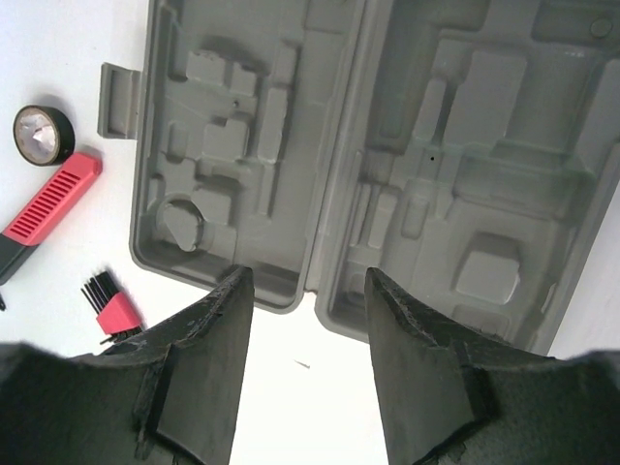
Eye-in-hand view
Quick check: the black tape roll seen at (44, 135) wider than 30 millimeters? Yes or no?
Yes
